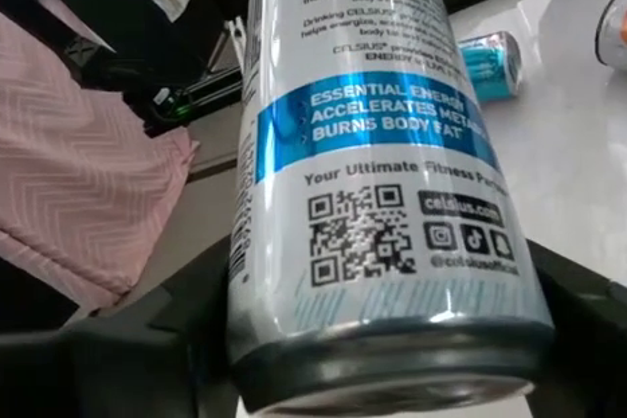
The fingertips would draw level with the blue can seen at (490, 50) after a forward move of 0.253 metres.
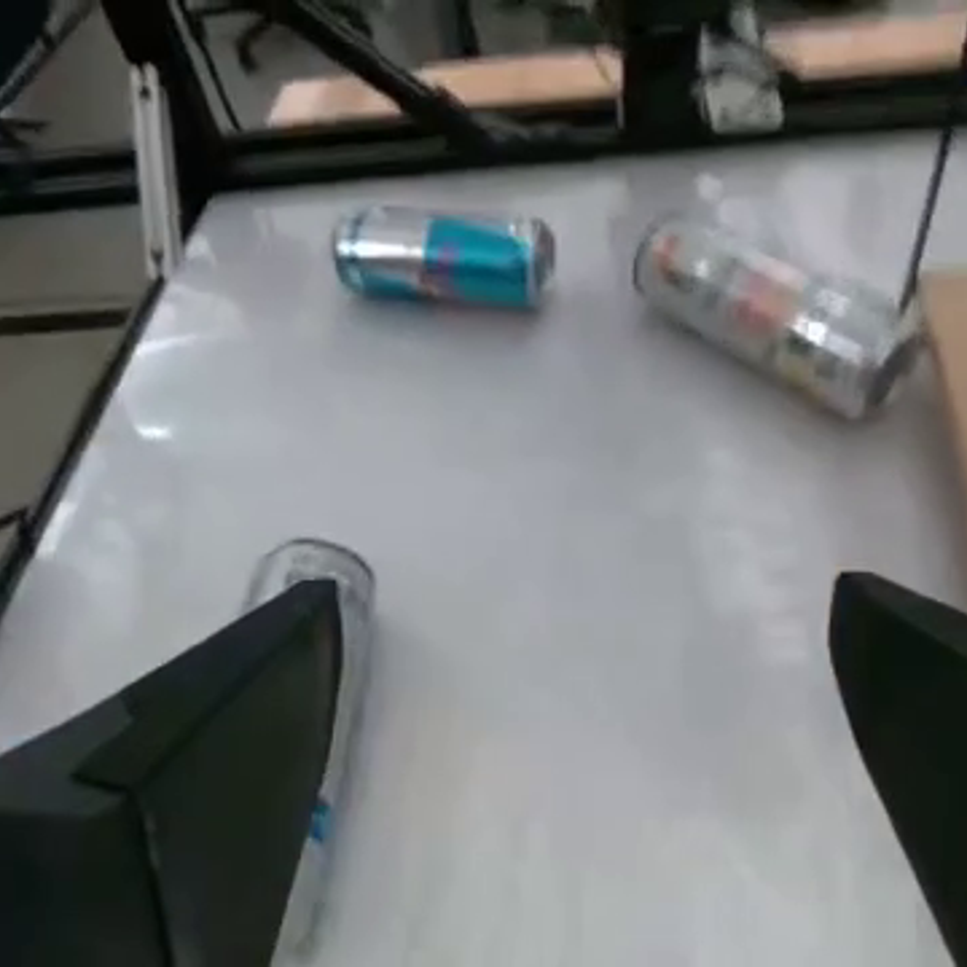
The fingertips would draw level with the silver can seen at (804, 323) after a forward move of 0.342 metres.
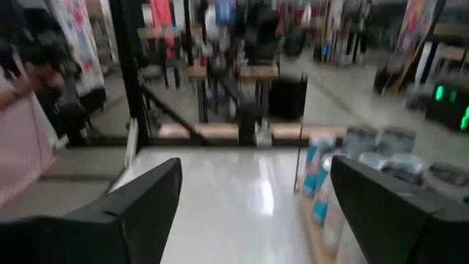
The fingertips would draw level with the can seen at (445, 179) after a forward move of 0.192 metres.
